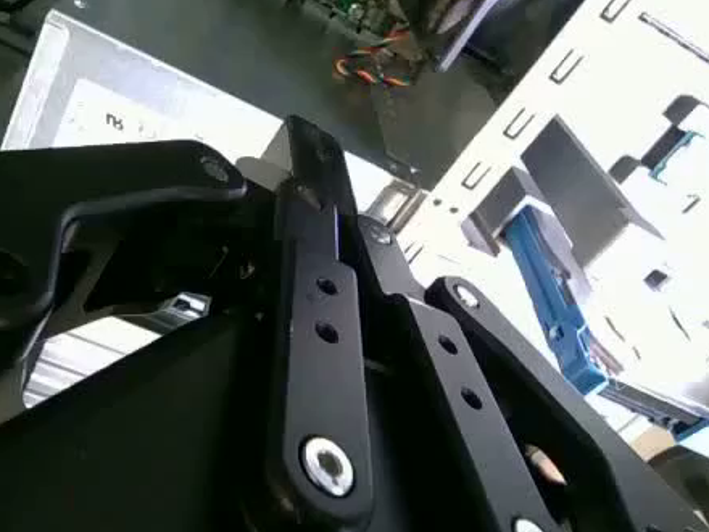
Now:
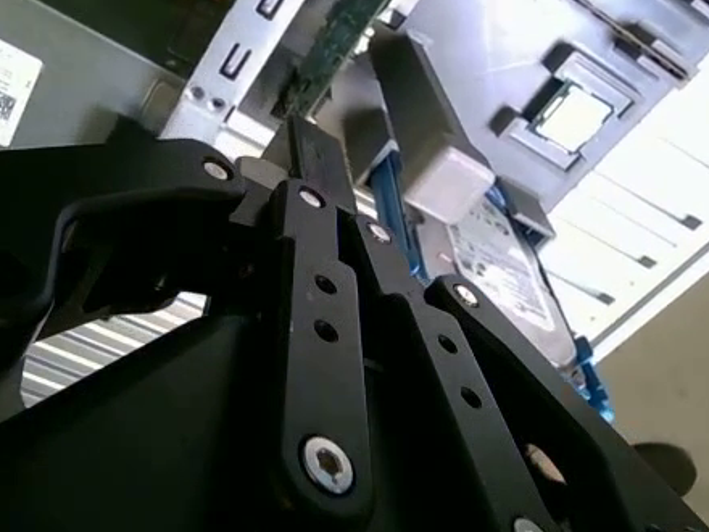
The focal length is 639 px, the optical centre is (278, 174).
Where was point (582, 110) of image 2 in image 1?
[703, 157]
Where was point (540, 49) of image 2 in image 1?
[664, 102]
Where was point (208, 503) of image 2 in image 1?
on the gripper
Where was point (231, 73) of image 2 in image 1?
[471, 185]
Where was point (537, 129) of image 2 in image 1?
[658, 176]
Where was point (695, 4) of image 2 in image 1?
out of view
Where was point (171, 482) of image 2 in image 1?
on the gripper
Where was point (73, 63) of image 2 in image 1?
hidden
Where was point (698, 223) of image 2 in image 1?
out of view
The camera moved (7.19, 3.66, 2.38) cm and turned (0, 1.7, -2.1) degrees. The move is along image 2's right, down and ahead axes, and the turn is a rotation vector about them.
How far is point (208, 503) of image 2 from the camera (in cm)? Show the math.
Same point in image 1: it moves with the camera, so can't triangulate
Depth ≈ 6.0 cm
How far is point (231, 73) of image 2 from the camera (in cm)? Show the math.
Same point in image 1: (471, 185)
Lens distortion: small
With the camera's turn undone = (471, 185) rotated by (0, -1.7, 2.1) degrees = (450, 192)
Disparity in x = 450 − 231 = 219 px
Pixels from centre = 450 − 278 = 172 px
Depth = (focal length × move right − pixels from centre × move ahead) / disparity = (639 × 7.19 − 172 × 2.38) / 219 = (4594.41 − 409.36) / 219 = 4185.05 / 219 = 19.1 cm
